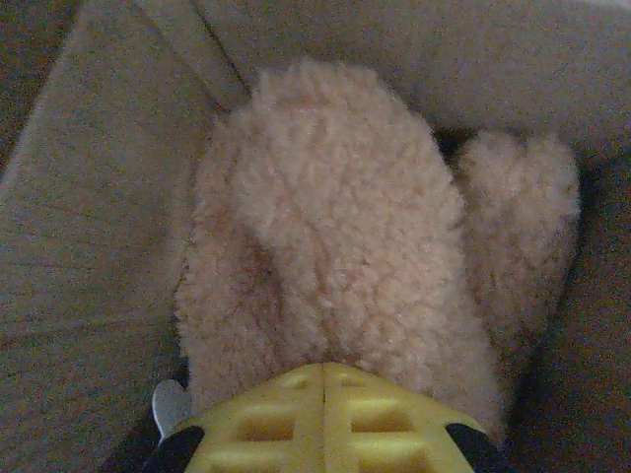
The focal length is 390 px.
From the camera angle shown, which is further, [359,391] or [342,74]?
[342,74]

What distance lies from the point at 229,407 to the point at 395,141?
0.072 metres

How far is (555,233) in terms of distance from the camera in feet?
0.355

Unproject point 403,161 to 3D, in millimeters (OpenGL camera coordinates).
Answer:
(22, 19, -98)

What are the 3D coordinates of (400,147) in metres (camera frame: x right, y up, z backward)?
(0.021, 0.023, -0.098)

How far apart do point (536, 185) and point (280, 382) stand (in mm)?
88

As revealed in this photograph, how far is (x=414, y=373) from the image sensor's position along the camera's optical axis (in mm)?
90

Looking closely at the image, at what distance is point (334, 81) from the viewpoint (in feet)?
0.317

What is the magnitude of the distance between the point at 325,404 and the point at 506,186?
0.260 feet

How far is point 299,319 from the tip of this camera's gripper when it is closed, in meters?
0.016

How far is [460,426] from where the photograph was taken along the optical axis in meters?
0.066

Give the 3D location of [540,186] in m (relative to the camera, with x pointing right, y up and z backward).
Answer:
(0.063, 0.014, -0.109)

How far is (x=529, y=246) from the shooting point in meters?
0.109

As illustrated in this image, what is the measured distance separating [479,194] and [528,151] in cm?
1.9

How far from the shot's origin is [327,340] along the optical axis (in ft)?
0.302

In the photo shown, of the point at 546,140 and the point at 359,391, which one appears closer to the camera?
the point at 359,391

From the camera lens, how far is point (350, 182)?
94 mm

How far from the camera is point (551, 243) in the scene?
0.108 metres

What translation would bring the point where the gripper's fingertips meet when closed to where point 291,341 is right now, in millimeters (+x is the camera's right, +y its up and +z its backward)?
(-8, 9, -2)

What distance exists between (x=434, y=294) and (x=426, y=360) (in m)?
0.016

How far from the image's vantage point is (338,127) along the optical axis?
9.4 centimetres

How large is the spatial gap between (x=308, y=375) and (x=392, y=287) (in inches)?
1.13

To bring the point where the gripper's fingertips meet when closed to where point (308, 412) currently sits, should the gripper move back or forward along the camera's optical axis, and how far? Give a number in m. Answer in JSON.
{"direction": "back", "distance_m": 0.023}
